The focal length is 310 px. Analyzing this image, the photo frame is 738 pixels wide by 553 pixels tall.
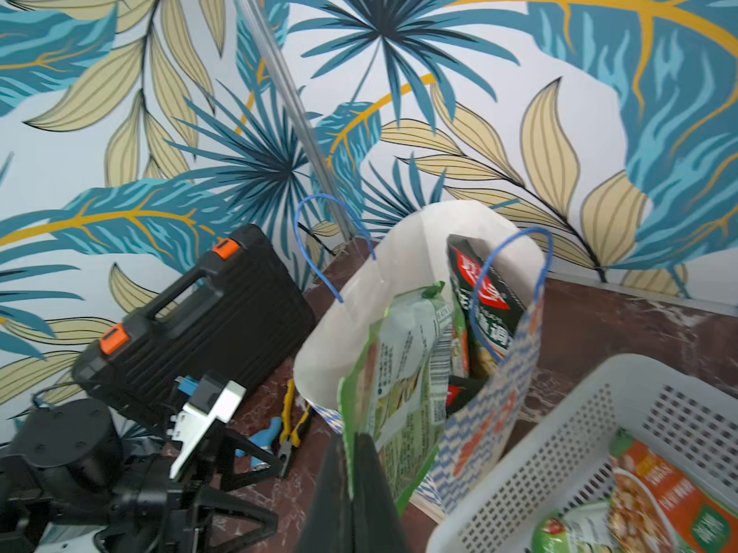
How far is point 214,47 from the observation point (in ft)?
2.049

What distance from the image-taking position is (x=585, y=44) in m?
0.422

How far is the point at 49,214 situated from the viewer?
1.600ft

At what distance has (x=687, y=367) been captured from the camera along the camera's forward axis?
46.8cm

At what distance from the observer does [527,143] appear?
542 mm

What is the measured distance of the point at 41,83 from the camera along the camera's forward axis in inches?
17.72

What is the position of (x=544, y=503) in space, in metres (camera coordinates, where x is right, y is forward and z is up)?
(0.216, 0.401, -0.262)

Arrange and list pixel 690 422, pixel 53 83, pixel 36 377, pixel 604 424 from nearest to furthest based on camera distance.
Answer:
pixel 690 422, pixel 604 424, pixel 53 83, pixel 36 377

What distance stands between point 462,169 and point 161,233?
2.071ft

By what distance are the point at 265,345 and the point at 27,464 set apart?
42.8cm

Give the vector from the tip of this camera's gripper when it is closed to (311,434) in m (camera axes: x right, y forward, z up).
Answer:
(-0.104, 0.479, -0.224)

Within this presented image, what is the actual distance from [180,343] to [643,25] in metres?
0.776

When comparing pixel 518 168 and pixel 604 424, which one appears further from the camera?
pixel 518 168

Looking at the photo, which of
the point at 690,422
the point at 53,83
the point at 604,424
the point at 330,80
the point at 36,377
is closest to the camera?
the point at 690,422

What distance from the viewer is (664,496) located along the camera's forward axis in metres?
0.368

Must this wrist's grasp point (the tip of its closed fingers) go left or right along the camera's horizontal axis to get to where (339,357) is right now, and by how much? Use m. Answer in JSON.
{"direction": "left", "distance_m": 0.034}

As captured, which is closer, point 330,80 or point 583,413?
point 583,413

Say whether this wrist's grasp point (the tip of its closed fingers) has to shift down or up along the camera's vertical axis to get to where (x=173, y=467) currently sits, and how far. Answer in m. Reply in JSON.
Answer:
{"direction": "down", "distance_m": 0.123}

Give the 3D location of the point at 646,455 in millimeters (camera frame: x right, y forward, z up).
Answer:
(325, 387, -197)

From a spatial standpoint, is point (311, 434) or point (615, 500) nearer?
point (615, 500)

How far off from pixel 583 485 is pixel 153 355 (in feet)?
2.117

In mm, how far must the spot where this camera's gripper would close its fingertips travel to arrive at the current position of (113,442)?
298

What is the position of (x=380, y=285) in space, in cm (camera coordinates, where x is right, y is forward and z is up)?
(1.5, 44.7, -1.1)

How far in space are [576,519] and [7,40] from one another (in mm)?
955

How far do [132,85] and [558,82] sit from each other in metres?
0.711

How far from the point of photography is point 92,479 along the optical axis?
0.837ft

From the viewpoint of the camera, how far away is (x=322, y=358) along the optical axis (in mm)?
369
